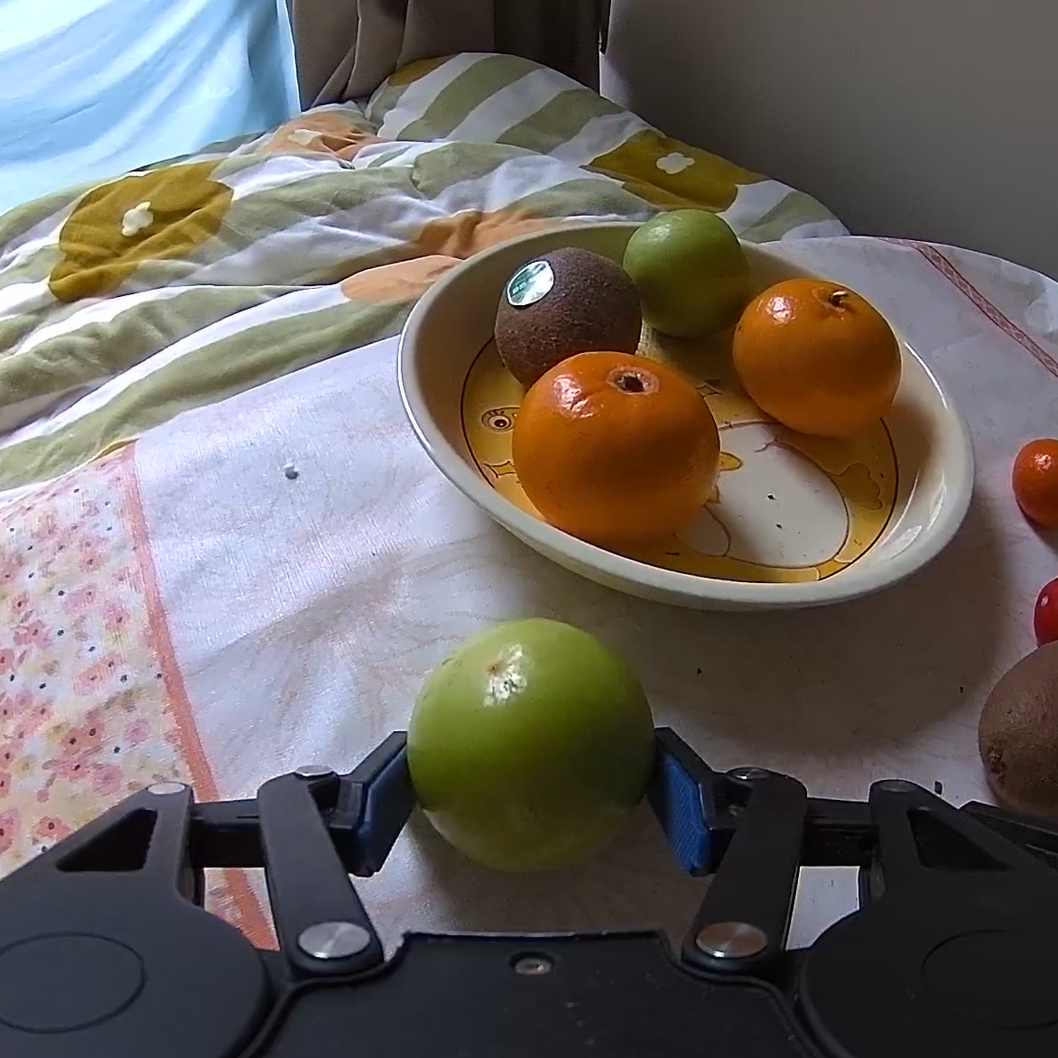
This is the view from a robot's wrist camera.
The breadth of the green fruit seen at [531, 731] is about 4.7 cm.
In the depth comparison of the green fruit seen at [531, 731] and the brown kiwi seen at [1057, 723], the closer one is the green fruit.
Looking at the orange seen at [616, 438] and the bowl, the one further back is the bowl.
